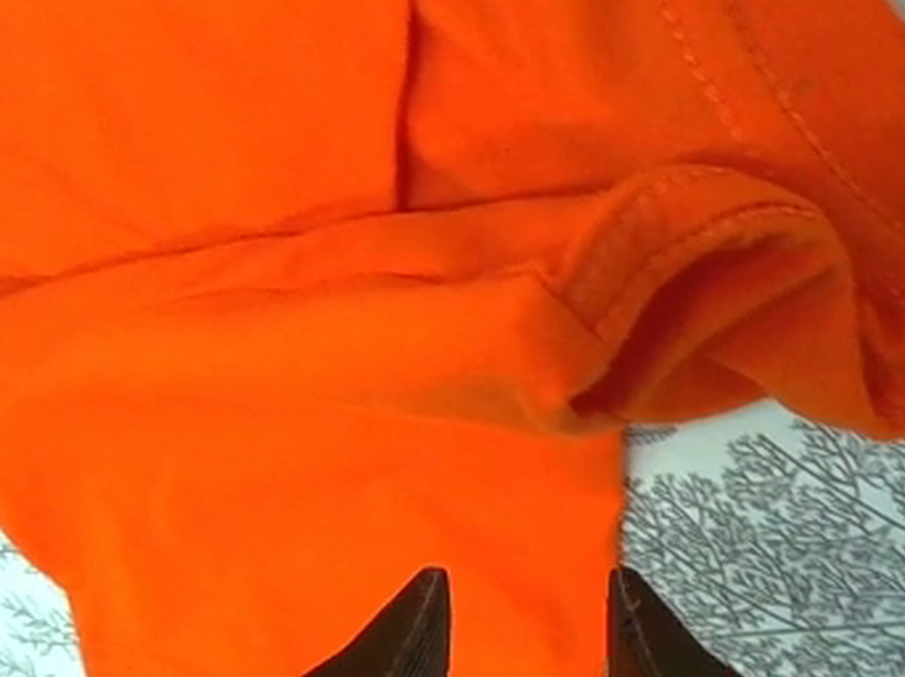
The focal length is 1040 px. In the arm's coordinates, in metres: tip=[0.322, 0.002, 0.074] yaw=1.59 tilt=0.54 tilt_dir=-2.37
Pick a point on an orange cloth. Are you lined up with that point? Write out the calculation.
Orange cloth: pixel (226, 199)
Going straight down, the gripper lands at: (653, 412)
Gap right in the picture ~ -0.085 m
Gap up in the picture ~ 0.036 m
Picture right, in the arm's axes = (cos(yaw), sin(yaw)) = (cos(1.59), sin(1.59)) = (-0.019, 1.000)
Picture up, in the arm's axes = (-sin(yaw), cos(yaw)) = (-1.000, -0.019)
Move = gap right * picture right + gap up * picture up = -0.085 * (-0.019, 1.000) + 0.036 * (-1.000, -0.019) = (-0.034, -0.086) m
New position = tip + move = (0.322, 0.002) + (-0.034, -0.086) = (0.288, -0.084) m
Length of the move = sqrt((-0.034)**2 + (-0.086)**2) = 0.092 m
Lined up (within 0.02 m)? 0.092 >= 0.02, so no
